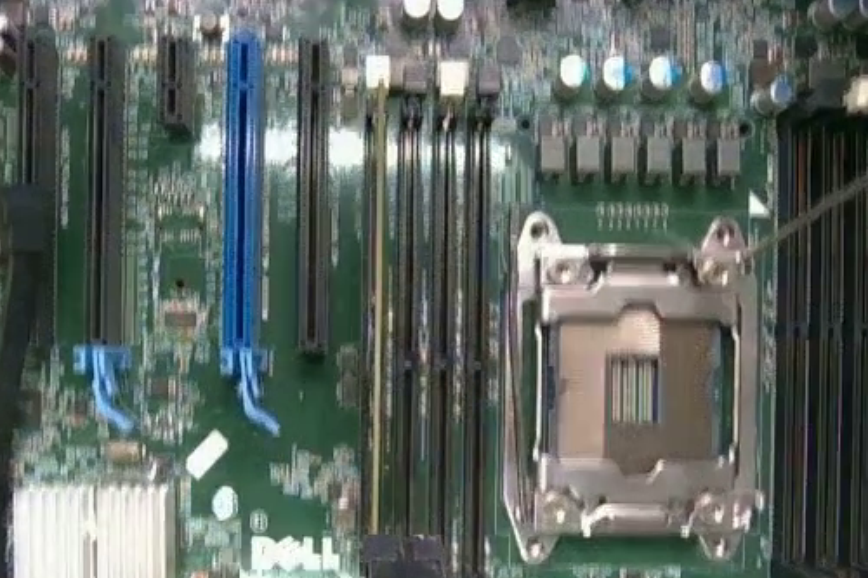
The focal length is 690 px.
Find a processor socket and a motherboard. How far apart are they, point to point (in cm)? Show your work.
Processor socket: pixel (629, 427), depth ≈ 20.2 cm
Motherboard: pixel (420, 205), depth ≈ 20.2 cm
Offset across the image ≈ 9.0 cm
Depth offset = 20.2 - 20.2 = 0.0 cm
Total distance = √(offset across the image² + depth offset²) = √(9.0² + 0.0²) = 9.0 cm
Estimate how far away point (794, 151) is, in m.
0.201
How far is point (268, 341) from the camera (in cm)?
20.4
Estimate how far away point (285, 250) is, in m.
0.204
